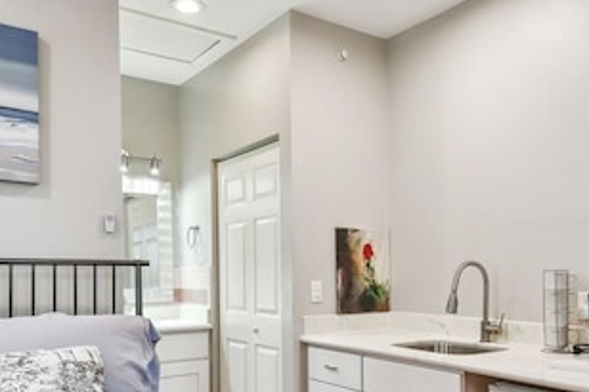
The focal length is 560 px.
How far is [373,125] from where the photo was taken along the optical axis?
11.1 ft

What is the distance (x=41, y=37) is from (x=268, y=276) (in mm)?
1650

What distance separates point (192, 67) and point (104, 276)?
2004 millimetres

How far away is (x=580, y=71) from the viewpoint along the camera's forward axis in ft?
8.08

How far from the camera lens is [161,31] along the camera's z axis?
3.43 meters

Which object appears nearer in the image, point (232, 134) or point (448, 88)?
point (448, 88)

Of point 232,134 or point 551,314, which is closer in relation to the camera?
point 551,314

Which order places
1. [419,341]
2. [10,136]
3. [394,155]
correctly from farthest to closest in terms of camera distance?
[394,155] → [419,341] → [10,136]

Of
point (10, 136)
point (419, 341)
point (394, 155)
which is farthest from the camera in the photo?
point (394, 155)

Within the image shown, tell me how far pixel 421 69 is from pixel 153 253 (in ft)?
7.47

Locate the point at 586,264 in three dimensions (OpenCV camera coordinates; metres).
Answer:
(1.26, 0.30, 2.34)

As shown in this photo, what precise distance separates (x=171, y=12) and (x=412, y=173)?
5.21 feet

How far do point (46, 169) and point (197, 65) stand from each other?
5.98 ft

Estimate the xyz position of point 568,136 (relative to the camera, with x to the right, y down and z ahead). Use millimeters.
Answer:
(1219, -255, 2476)

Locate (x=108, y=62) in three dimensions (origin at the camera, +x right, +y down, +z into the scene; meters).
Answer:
(-0.80, -0.56, 2.54)

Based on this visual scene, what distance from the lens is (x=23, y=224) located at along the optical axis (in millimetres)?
2256

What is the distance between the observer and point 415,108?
324 cm

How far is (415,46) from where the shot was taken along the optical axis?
3.30m

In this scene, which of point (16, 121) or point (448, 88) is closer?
point (16, 121)

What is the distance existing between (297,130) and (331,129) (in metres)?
0.24

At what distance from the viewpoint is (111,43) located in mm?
2564

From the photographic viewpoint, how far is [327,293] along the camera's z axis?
308 centimetres

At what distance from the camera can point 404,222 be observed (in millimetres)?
3246
